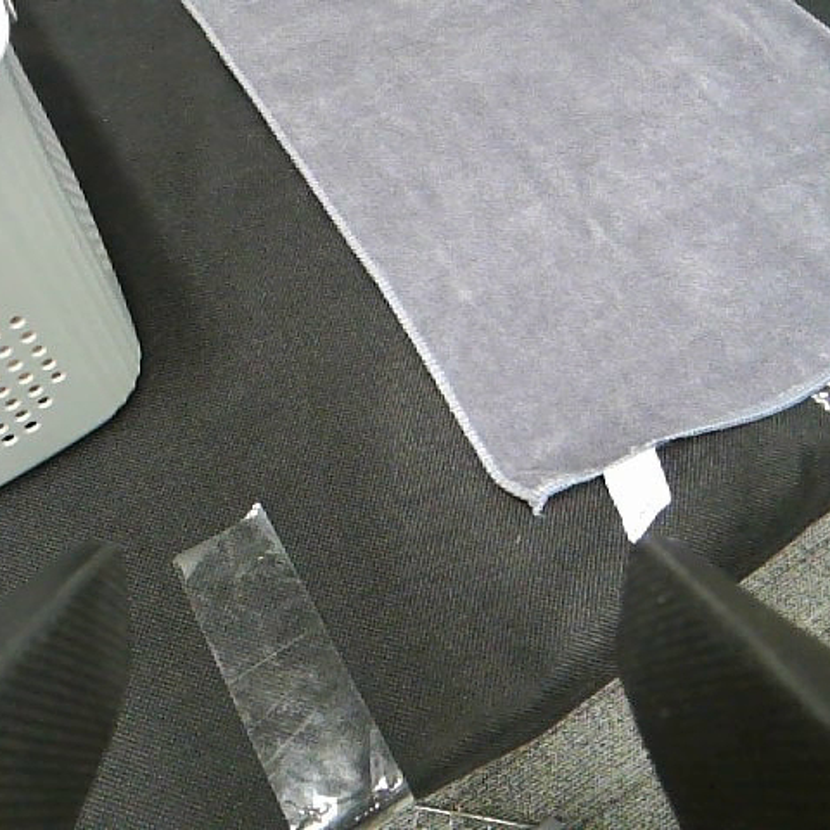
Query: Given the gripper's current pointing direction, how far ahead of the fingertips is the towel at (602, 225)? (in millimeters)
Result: 335 millimetres.
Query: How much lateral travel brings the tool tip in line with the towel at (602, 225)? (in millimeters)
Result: Right: 123 millimetres.
